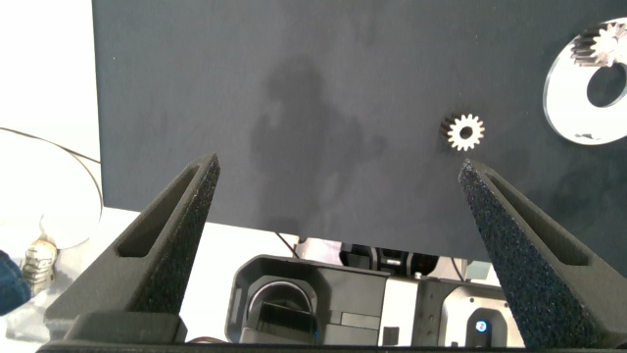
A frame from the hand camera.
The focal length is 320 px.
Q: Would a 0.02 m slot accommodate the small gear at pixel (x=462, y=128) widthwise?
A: Nope.
